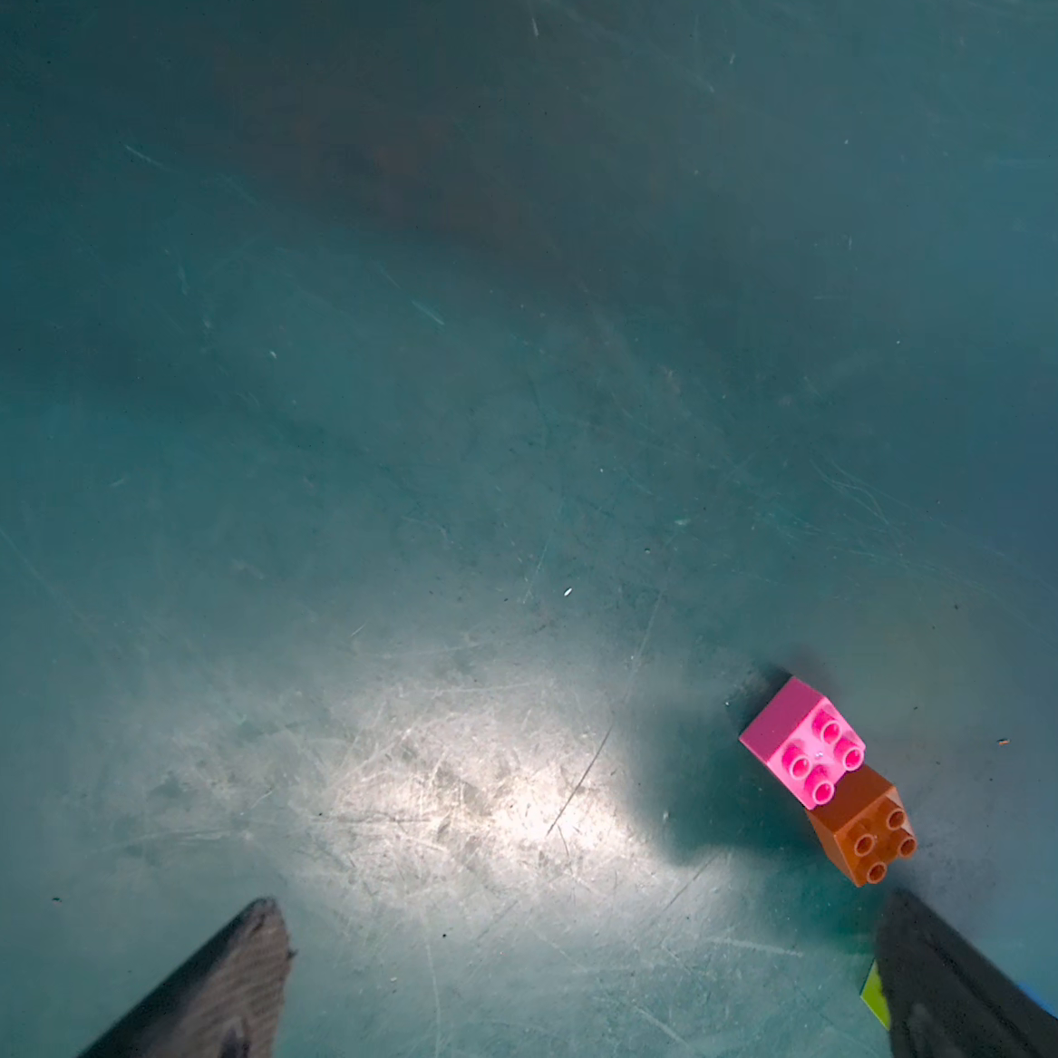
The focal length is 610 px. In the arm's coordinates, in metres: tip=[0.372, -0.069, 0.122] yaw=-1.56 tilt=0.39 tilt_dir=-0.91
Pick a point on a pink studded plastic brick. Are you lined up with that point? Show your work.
Pink studded plastic brick: pixel (802, 741)
Spot straight below the gripper: (481, 621)
Gap right in the image ≈ 0.111 m
Gap up in the image ≈ -0.050 m
Image right, in the arm's axes = (cos(yaw), sin(yaw)) = (cos(-1.56), sin(-1.56)) = (0.011, -1.000)
Image up, in the arm's axes = (-sin(yaw), cos(yaw)) = (1.000, 0.011)
Move = gap right × image right + gap up × image up = 0.111 × (0.011, -1.000) + (-0.050) × (1.000, 0.011) = (-0.049, -0.112) m
Goal = tip + move = (0.372, -0.069) + (-0.049, -0.112) = (0.323, -0.181) m
Length of the move = √((-0.049)² + (-0.112)²) = 0.122 m
Lined up (within 0.02 m)? 0.122 ≥ 0.02, so no
